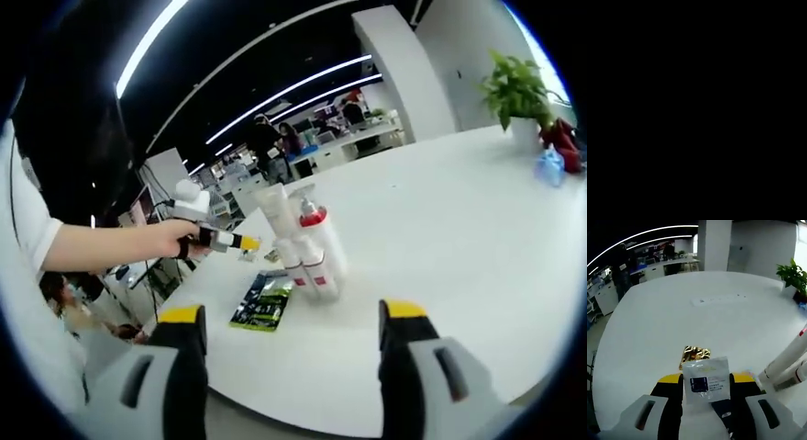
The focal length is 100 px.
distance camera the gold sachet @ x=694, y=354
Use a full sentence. The distance from the camera to the gold sachet @ x=694, y=354 comes out to 22.1 centimeters.
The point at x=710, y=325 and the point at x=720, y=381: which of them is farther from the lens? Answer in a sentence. Checking the point at x=710, y=325 against the point at x=720, y=381, the farther from the camera turns out to be the point at x=710, y=325.
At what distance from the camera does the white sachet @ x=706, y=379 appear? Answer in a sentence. Along the camera's viewing axis, the white sachet @ x=706, y=379 is 10.7 centimeters out.
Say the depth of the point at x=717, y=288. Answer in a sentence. The distance from the camera to the point at x=717, y=288 is 48.9 centimeters.
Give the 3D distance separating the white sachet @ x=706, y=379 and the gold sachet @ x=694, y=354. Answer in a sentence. Taking depth into account, the white sachet @ x=706, y=379 and the gold sachet @ x=694, y=354 are 11.5 centimeters apart.
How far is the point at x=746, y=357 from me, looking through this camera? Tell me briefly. The point at x=746, y=357 sits 20.9 centimeters from the camera.
